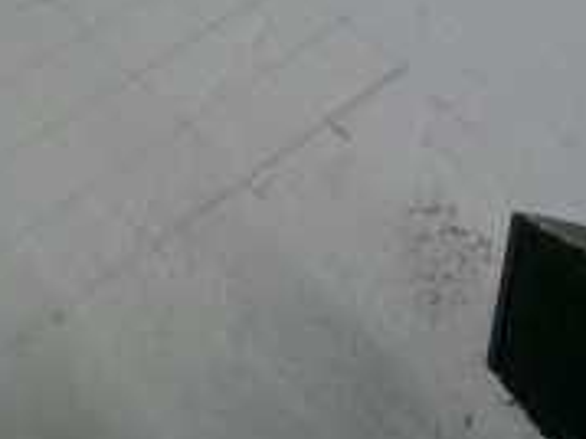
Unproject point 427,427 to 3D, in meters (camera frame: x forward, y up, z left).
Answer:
(0.126, -0.035, -0.021)

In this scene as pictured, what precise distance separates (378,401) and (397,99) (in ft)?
0.224

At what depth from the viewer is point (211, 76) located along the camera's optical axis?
0.164 m

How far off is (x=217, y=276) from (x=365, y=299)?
27 mm

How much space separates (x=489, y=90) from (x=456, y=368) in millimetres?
66

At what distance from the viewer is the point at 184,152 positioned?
0.153 metres

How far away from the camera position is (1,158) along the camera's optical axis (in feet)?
0.486

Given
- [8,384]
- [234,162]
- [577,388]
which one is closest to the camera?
[577,388]

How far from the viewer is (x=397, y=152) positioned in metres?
0.156

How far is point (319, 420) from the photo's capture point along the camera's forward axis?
4.90 inches

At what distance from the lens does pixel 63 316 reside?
0.426 feet

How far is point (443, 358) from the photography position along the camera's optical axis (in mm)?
133

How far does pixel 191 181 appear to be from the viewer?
0.149 metres

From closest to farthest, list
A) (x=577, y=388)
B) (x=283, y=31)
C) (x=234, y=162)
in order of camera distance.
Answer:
1. (x=577, y=388)
2. (x=234, y=162)
3. (x=283, y=31)

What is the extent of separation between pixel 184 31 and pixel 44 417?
9.8 cm

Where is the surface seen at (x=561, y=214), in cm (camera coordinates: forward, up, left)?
(15.1, 0.1, -5.0)

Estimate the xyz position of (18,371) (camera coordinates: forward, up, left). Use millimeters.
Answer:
(123, -28, 50)

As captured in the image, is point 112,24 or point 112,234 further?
point 112,24

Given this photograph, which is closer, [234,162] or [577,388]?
[577,388]

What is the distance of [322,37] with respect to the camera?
0.173m

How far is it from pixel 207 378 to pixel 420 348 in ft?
0.124

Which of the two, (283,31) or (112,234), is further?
(283,31)

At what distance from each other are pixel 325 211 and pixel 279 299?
0.071ft
